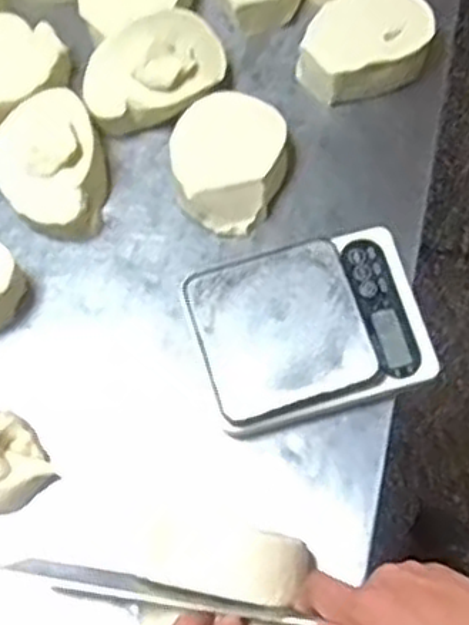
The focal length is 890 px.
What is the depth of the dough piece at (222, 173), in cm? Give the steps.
Edge pixels: (229, 91), (229, 236)
Actual size ≈ 12.0 cm
Apparent size = 236 − 91 = 145 px
Depth = focal length × actual size / apparent size = 890 × 12.0 / 145 = 73.7 cm
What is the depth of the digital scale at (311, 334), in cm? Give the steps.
Edge pixels: (202, 362), (414, 298)
Actual size ≈ 17.1 cm
Apparent size = √((414 − 202)² + (362 − 298)²) = 221 px
Depth = focal length × actual size / apparent size = 890 × 17.1 / 221 = 68.9 cm
